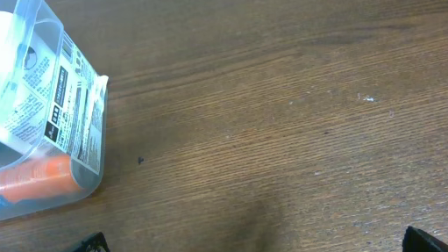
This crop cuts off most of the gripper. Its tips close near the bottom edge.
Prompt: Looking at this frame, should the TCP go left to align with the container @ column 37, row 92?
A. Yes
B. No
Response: A

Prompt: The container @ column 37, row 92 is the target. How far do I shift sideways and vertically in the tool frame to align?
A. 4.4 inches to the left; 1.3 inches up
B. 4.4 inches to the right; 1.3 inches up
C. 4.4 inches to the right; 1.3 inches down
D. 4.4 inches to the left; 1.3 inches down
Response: A

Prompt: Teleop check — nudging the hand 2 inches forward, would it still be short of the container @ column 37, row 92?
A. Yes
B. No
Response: A

